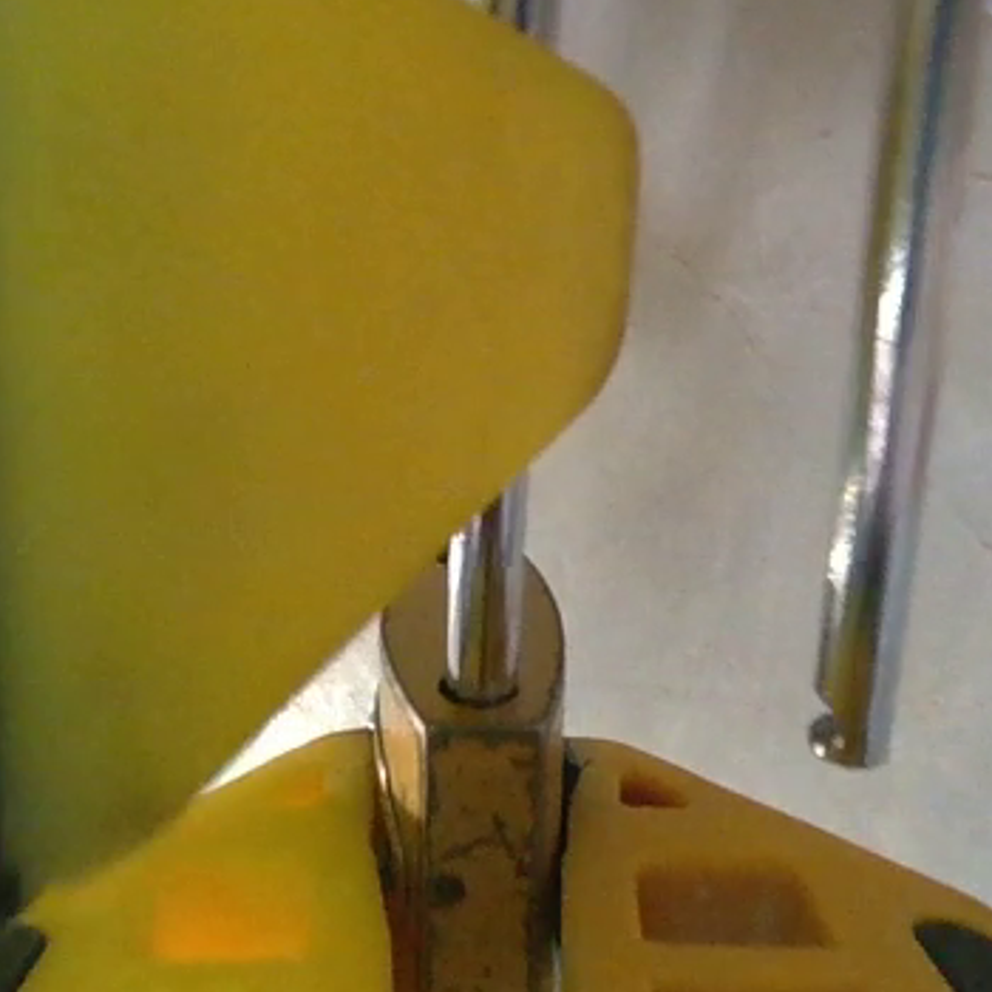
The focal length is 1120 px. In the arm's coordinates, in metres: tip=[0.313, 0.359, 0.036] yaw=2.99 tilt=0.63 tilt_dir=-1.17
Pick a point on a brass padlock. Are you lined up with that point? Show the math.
Brass padlock: at (471, 868)
Going straight down, the gripper lands at: (475, 809)
Gap right in the picture ≈ 0.007 m
Gap up in the picture ≈ 0.002 m
Picture right, in the arm's axes = (cos(yaw), sin(yaw)) = (cos(2.99), sin(2.99)) = (-0.989, 0.151)
Picture up, in the arm's axes = (-sin(yaw), cos(yaw)) = (-0.151, -0.989)
Move = gap right × picture right + gap up × picture up = 0.007 × (-0.989, 0.151) + 0.002 × (-0.151, -0.989) = (-0.007, -0.001) m
Goal = tip + move = (0.313, 0.359) + (-0.007, -0.001) = (0.306, 0.358) m
Length of the move = √((-0.007)² + (-0.001)²) = 0.007 m
Lined up (within 0.02 m)? 0.007 < 0.02, so yes
